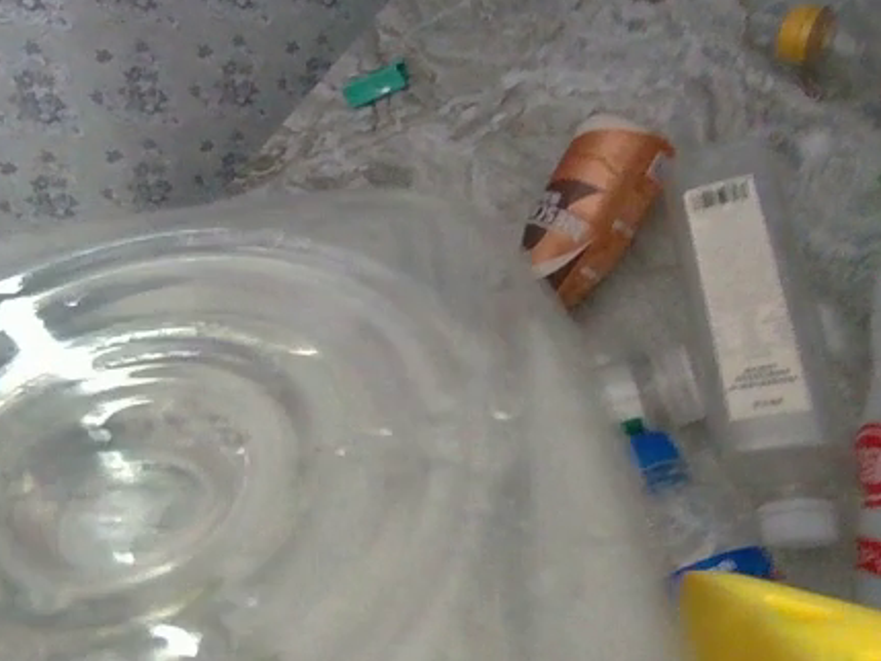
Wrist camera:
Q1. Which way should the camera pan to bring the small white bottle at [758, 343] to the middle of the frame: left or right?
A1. right

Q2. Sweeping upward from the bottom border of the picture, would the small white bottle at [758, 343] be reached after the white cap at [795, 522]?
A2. yes

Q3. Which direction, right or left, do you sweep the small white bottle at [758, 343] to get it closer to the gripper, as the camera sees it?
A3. left

